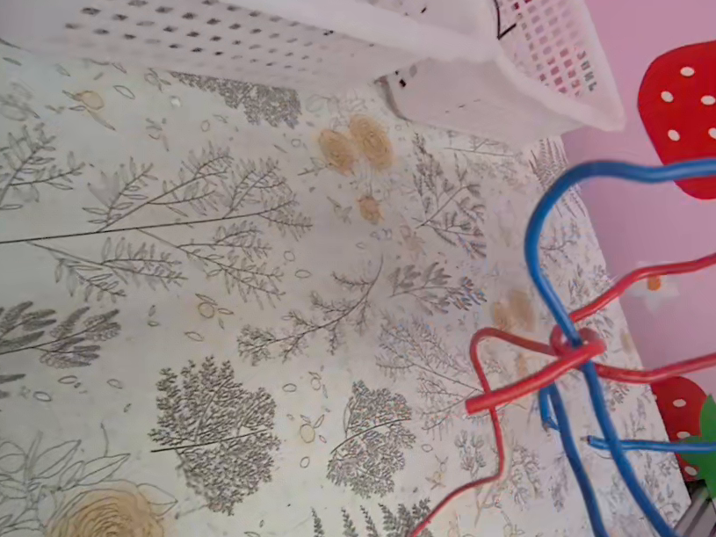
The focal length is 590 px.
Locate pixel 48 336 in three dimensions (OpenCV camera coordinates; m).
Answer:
(-0.110, 0.025, 0.237)

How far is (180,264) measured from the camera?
28.5 cm

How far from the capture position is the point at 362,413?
32.3cm

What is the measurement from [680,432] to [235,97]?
63.0 centimetres

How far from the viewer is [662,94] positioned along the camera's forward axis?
2.256 feet

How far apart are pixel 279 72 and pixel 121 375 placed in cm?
16.9

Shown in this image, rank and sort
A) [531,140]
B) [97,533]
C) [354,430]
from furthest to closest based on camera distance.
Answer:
1. [531,140]
2. [354,430]
3. [97,533]

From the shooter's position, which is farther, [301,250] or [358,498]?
[301,250]

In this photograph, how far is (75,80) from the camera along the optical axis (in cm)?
28.9

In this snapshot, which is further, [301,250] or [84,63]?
[301,250]

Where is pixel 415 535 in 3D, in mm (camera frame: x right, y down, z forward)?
(32, 138, 312)

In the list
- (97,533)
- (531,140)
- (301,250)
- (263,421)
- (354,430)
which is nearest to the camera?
(97,533)

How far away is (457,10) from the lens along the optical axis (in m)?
0.36

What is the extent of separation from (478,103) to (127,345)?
11.35 inches

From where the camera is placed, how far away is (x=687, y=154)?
0.67 metres

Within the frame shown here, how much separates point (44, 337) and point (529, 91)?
0.991 feet

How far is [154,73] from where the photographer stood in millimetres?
321

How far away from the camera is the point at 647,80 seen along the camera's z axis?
70.1cm

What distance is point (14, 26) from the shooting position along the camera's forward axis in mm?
255

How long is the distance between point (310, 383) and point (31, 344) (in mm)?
121

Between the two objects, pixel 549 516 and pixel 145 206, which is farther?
pixel 549 516

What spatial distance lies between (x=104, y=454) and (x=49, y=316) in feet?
0.17

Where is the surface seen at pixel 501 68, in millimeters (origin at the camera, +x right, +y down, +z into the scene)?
(90, -113, 368)
